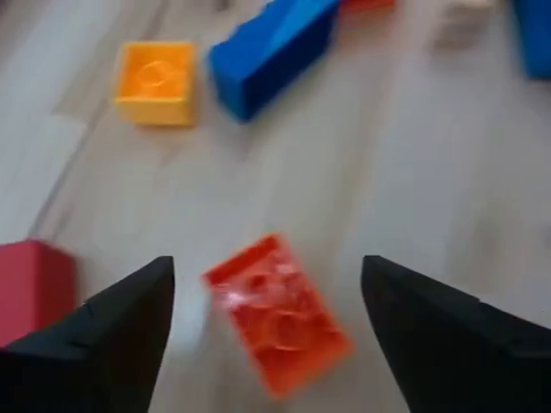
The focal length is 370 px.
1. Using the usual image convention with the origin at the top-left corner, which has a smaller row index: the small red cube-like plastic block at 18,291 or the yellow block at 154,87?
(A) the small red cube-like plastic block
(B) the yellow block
B
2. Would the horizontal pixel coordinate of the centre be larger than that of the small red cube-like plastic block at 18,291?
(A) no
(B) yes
B
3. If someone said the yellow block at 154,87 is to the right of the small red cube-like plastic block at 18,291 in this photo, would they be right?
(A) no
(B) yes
B
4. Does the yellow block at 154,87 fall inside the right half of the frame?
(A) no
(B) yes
A
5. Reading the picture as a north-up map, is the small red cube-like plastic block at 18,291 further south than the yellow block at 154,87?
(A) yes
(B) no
A
